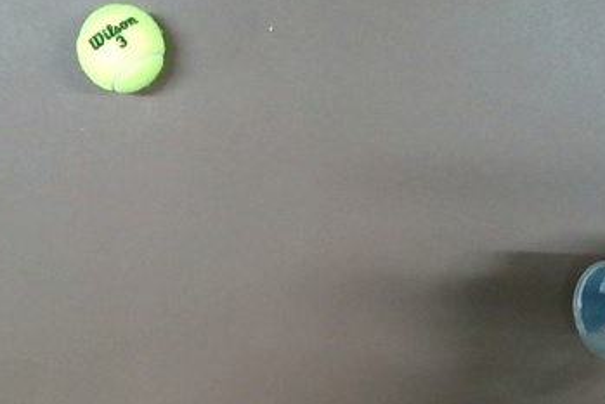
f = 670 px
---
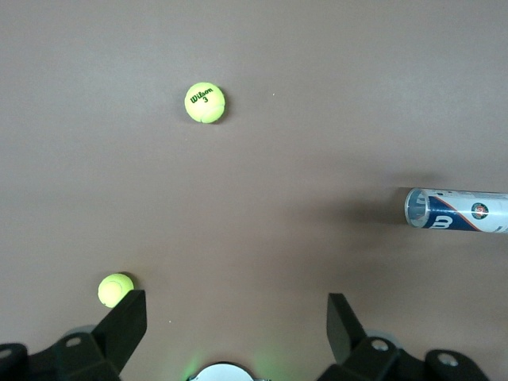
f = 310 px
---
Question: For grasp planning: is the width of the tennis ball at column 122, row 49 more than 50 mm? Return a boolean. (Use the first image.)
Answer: True

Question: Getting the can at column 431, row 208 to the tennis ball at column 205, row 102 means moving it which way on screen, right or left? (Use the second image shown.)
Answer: Left

